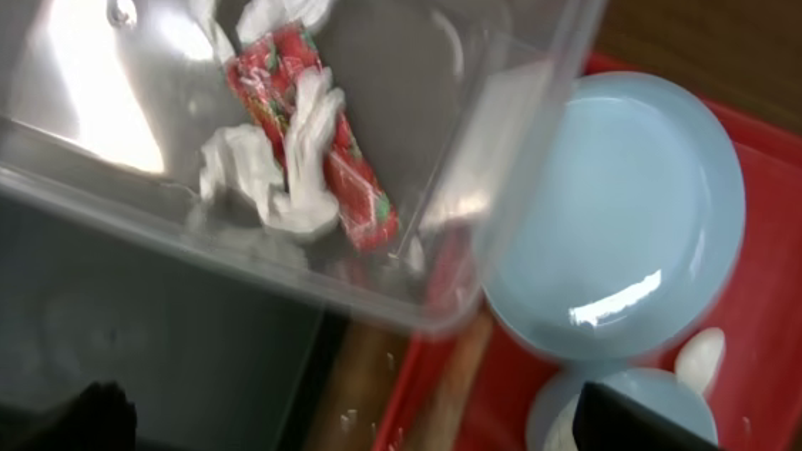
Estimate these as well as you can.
Q1. Relative to my fingertips, how far to the side is the tray at <759, 394>?
A) 31 centimetres to the left
B) 31 centimetres to the right
A1. B)

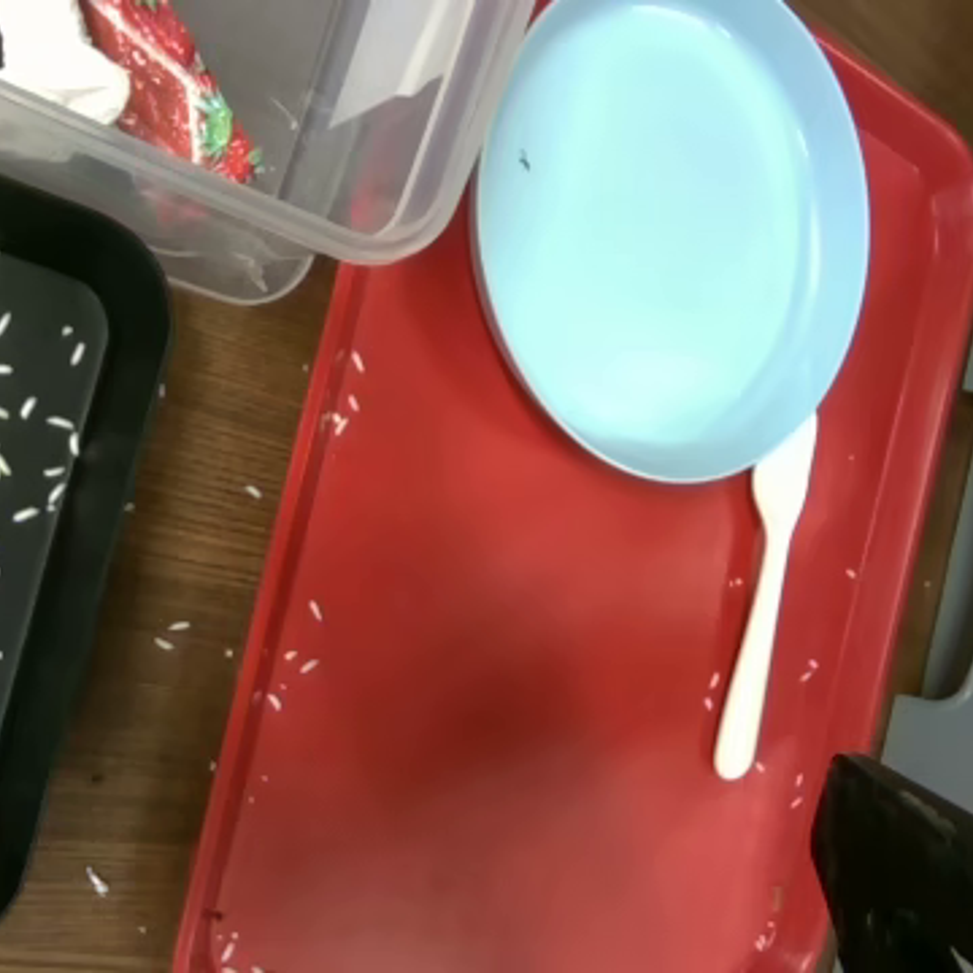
Q2. Relative to my fingertips, how far to the side is the tray at <477, 814>?
A) 3 centimetres to the left
B) 3 centimetres to the right
A2. B)

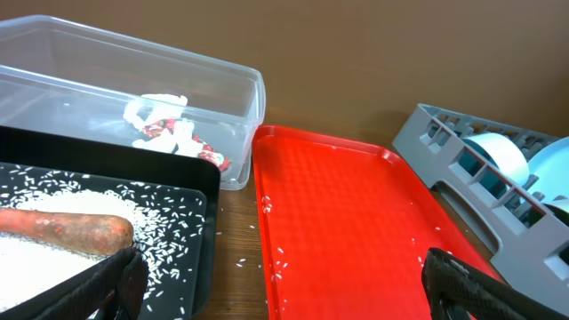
Q3. Relative to my fingertips, how far to the side is the orange-brown carrot stick at <92, 234>?
A) 15 centimetres to the left
B) 15 centimetres to the right
A3. A)

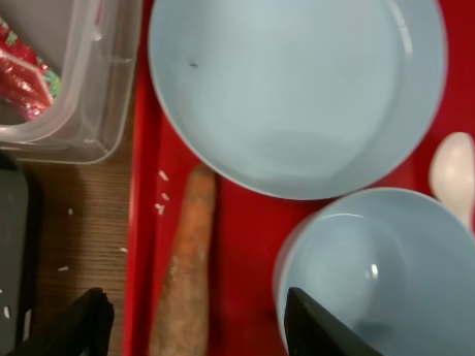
Q4. Relative to my fingertips, how far to the side is the pale-blue bowl at <382, 256>?
A) 12 centimetres to the right
B) 12 centimetres to the left
A4. A)

